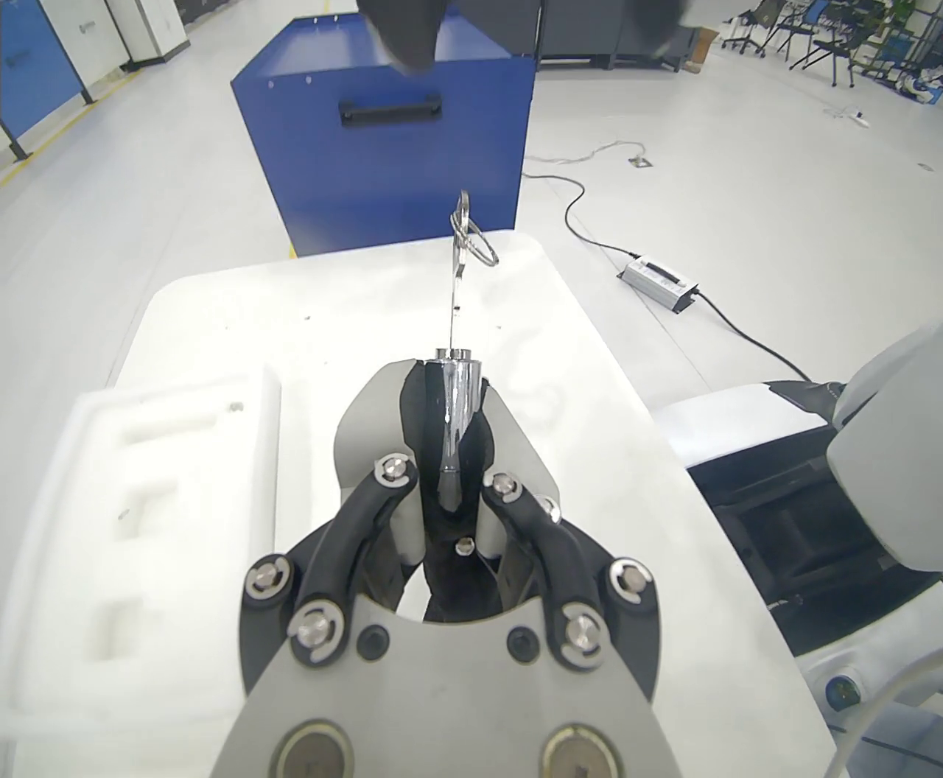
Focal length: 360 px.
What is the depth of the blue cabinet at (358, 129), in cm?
52.1
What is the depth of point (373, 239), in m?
0.613
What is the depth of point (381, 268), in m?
0.530
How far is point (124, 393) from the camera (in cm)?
35.4
